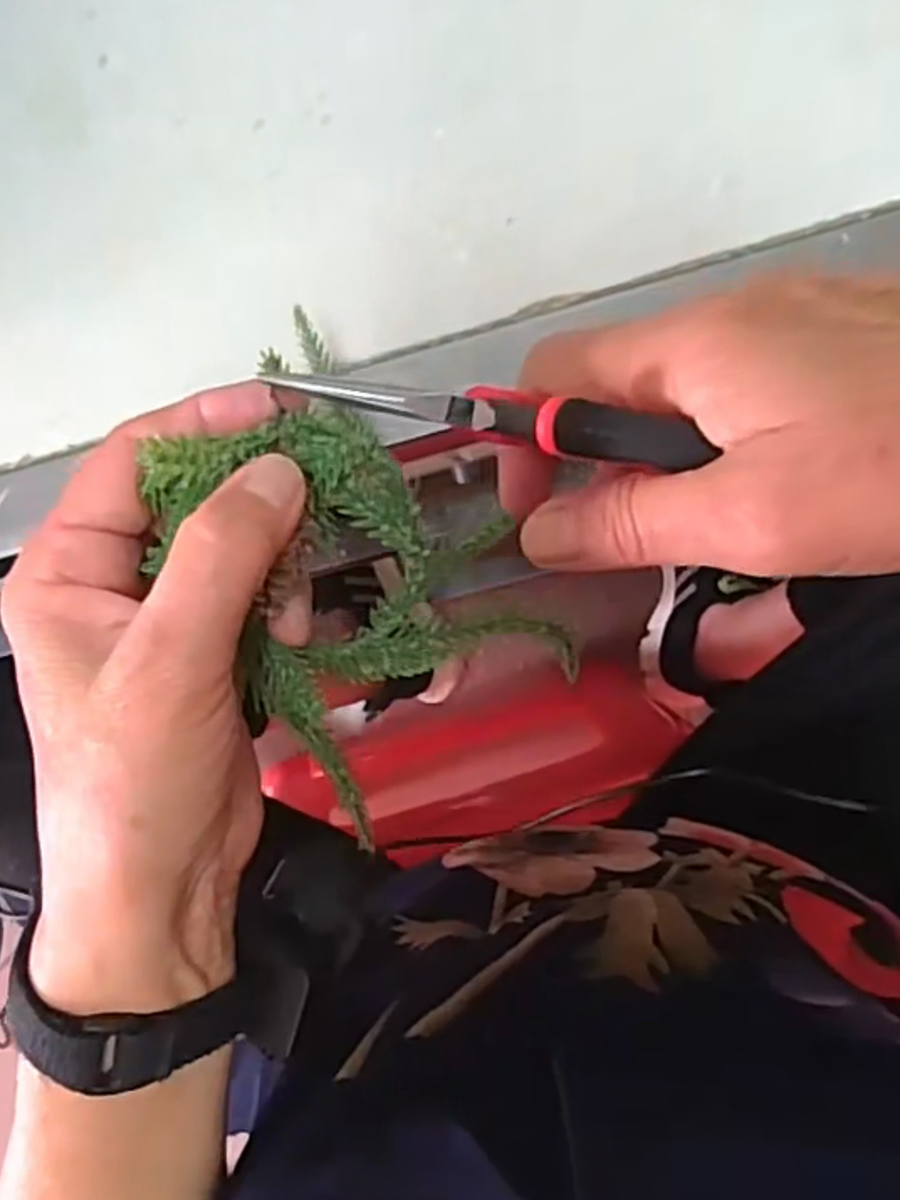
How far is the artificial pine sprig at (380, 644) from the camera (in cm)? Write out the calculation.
Endpoints: (141, 453), (574, 674)
True size ≈ 12.4 cm
Size in pixels = √((574 − 141)² + (674 − 453)²) = 486 px
Focal length ≈ 930 px
Distance from the camera = focal length × true size ÷ size in pixels = 930 × 12.4 ÷ 486 = 23.7 cm
